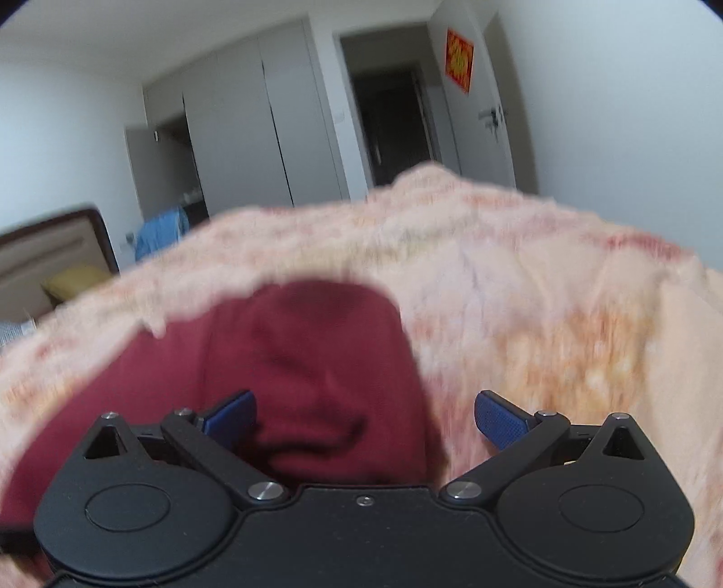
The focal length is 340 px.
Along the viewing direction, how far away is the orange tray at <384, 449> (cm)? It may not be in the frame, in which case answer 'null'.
null
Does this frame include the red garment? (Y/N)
Y
